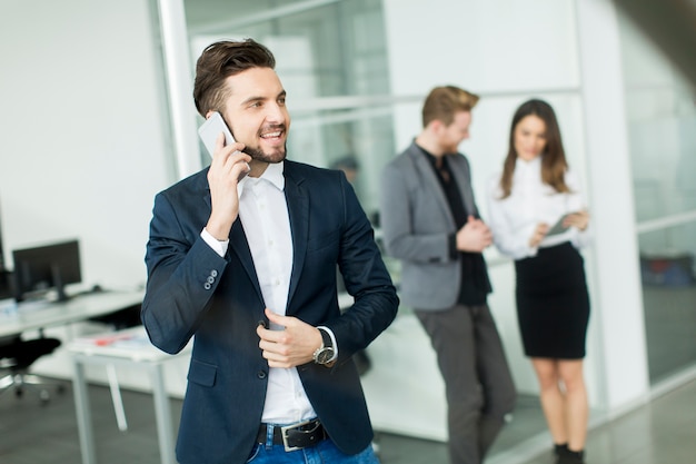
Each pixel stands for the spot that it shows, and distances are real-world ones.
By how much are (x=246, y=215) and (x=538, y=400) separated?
3394mm

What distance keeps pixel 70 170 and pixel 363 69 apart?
1.87m

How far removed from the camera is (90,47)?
388 cm

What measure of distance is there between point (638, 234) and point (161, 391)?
3407 mm

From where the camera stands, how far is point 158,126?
4.51 meters

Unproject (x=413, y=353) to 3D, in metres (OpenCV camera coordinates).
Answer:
(0.32, 0.59, 3.92)

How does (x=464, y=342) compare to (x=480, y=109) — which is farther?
(x=480, y=109)

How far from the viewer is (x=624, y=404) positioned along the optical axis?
198 inches

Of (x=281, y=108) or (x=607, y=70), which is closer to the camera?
(x=281, y=108)

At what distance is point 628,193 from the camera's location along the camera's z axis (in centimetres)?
509

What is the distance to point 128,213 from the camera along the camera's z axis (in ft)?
16.4

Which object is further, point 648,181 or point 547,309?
point 648,181

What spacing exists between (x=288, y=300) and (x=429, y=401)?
2.53m

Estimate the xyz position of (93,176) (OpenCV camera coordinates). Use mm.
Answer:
(-1592, -348, 5016)

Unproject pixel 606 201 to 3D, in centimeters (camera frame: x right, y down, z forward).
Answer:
(161, -19, 497)

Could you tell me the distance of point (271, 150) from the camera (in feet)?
5.07

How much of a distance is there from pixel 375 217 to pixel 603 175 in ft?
6.16

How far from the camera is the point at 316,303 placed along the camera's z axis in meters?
1.64

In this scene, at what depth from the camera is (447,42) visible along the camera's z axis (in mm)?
4078

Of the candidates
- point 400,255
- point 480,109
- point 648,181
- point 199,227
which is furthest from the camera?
point 648,181

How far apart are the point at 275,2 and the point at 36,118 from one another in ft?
3.80

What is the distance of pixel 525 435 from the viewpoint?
176 inches

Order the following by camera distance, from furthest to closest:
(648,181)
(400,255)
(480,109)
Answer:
1. (648,181)
2. (480,109)
3. (400,255)
